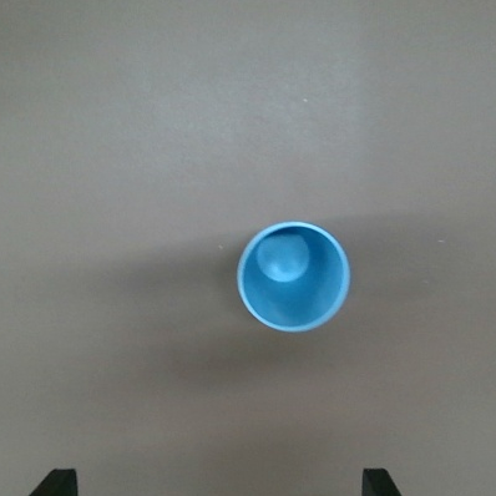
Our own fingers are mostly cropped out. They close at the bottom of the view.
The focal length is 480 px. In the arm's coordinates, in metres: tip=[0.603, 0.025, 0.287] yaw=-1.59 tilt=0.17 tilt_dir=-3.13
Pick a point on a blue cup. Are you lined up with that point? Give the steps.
Blue cup: at (293, 269)
Spot straight below the gripper: (238, 281)
Offset right in the image ~ 0.052 m
Offset up in the image ~ 0.010 m
Image right, in the arm's axes = (cos(yaw), sin(yaw)) = (cos(-1.59), sin(-1.59)) = (-0.019, -1.000)
Image up, in the arm's axes = (-sin(yaw), cos(yaw)) = (1.000, -0.019)
Move = offset right * image right + offset up * image up = 0.052 * (-0.019, -1.000) + 0.010 * (1.000, -0.019) = (0.009, -0.052) m
Target = tip + move = (0.603, 0.025) + (0.009, -0.052) = (0.612, -0.027) m
Length of the move = sqrt(0.009**2 + (-0.052)**2) = 0.053 m
Lined up (within 0.02 m)? 0.053 >= 0.02, so no
